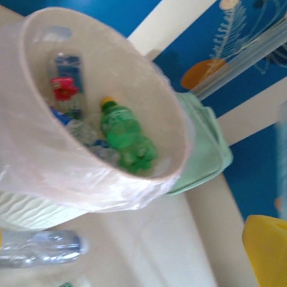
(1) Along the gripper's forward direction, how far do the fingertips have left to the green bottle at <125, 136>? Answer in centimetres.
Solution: It's 26.6 centimetres.
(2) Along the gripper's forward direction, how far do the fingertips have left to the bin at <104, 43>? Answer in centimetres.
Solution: It's 34.9 centimetres.
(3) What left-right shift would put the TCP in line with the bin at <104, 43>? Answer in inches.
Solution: My estimate is 0.9 inches to the left.
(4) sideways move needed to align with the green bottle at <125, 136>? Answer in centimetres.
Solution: 1.1 centimetres to the right, more or less.
